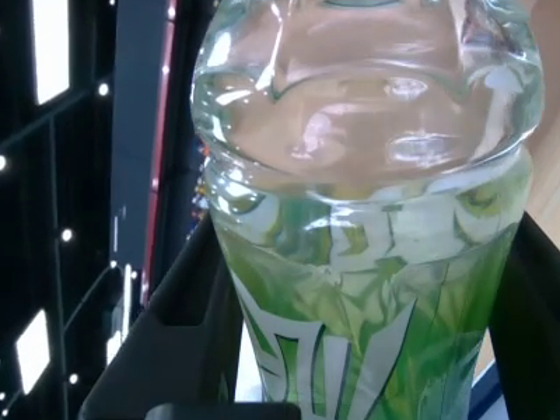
I want to know how far the spot at pixel (160, 185) is from the camera. Measure in feet. Roughly is fine. approx. 7 feet
The spot at pixel (165, 195) from the spot at pixel (556, 119), distance? Measure in feet. Roughly is fine. approx. 7 feet
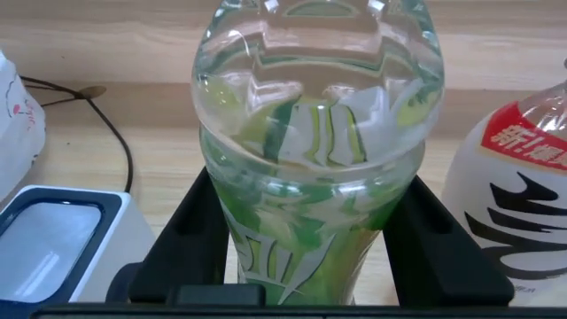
The spot at pixel (494, 25) from the spot at pixel (117, 260), distance? Measure in feet. Roughly is fine. approx. 2 feet
